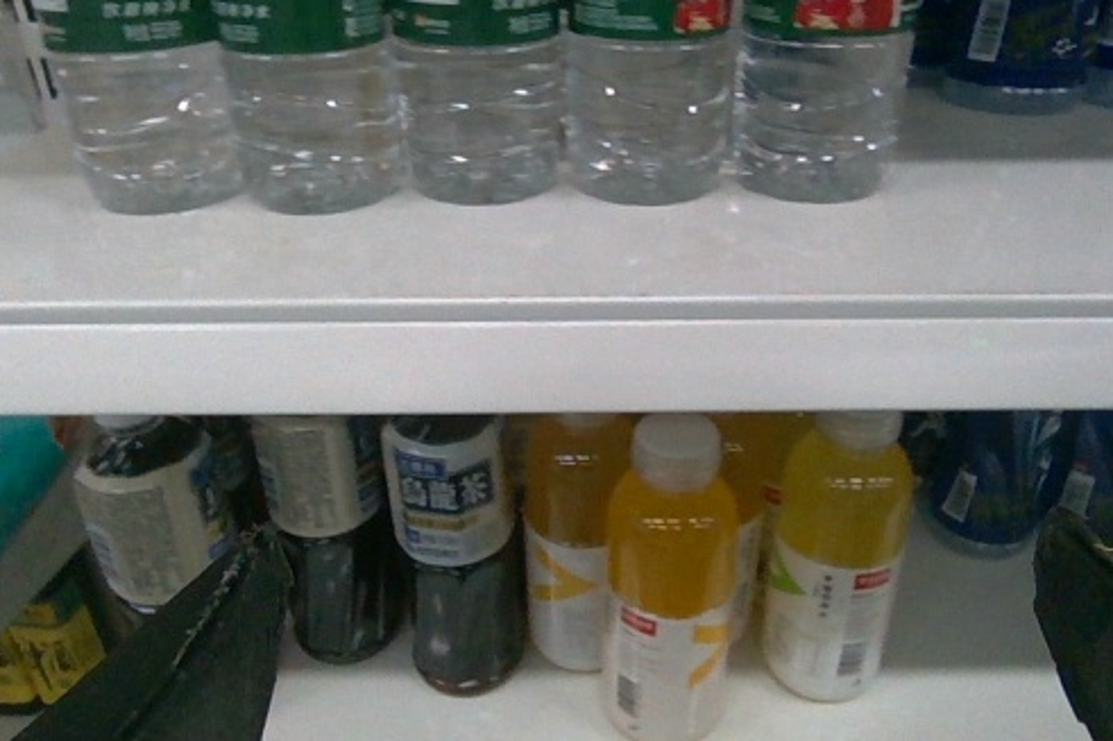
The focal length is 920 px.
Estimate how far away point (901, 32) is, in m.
0.33
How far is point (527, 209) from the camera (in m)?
0.36
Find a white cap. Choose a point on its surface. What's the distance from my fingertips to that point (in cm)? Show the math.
Where the fingertips would meet: pixel (651, 570), depth ≈ 10.0 cm
White cap: pixel (676, 445), depth ≈ 41.0 cm
Ahead = object depth - fingertip depth = 41.0 - 10.0 = 31.0 cm
Right of the fingertips ≈ 3.8 cm
Down from the fingertips ≈ 1.4 cm
Straight-line distance = sqrt(ahead^2 + right^2 + down^2) = sqrt(31.0^2 + 3.8^2 + 1.4^2) = 31.3 cm
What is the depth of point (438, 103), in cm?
34.3
